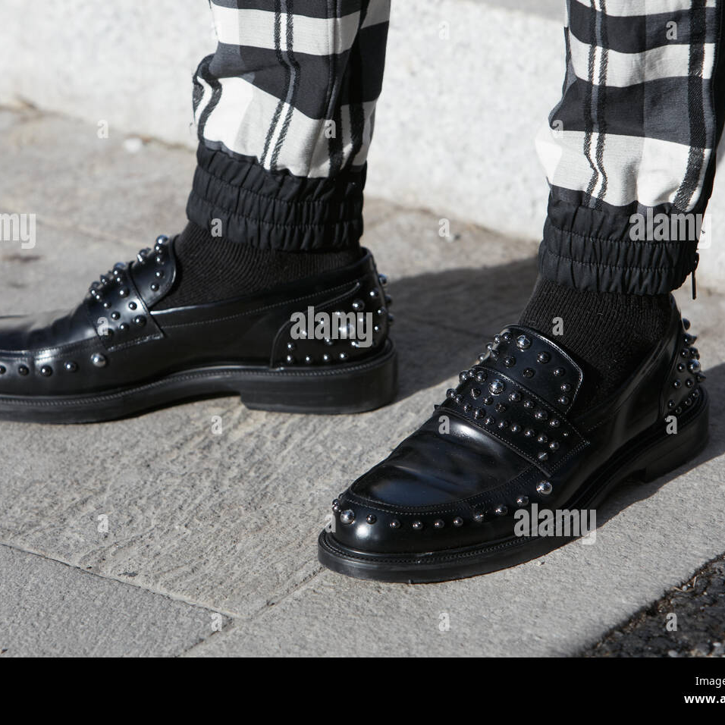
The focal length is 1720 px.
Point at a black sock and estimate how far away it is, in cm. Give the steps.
Position in the image: (241, 268)
Edge pixels: (177, 271), (361, 253)
Apparent size = √((361 - 177)² + (271 - 253)²) = 185 px
True size ≈ 10.9 cm
Depth = focal length × true size / apparent size = 1720 × 10.9 / 185 = 101.3 cm
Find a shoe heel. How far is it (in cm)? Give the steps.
Position in the image: (325, 387)
Edge pixels: (241, 397), (394, 380)
Apparent size = √((394 - 241)² + (397 - 380)²) = 154 px
True size ≈ 9.4 cm
Depth = focal length × true size / apparent size = 1720 × 9.4 / 154 = 105.0 cm
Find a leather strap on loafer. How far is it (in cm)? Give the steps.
Position in the image: (522, 397)
Edge pixels: (490, 345), (567, 456)
Apparent size = √((567 - 490)² + (456 - 345)²) = 135 px
True size ≈ 7.2 cm
Depth = focal length × true size / apparent size = 1720 × 7.2 / 135 = 91.7 cm
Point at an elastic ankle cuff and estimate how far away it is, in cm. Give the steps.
Position in the image: (276, 204)
Edge pixels: (192, 189), (361, 220)
Apparent size = √((361 - 192)² + (220 - 189)²) = 172 px
True size ≈ 10.1 cm
Depth = focal length × true size / apparent size = 1720 × 10.1 / 172 = 101.0 cm
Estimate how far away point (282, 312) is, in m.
1.02
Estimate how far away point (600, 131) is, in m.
0.90
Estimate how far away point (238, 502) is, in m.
0.96
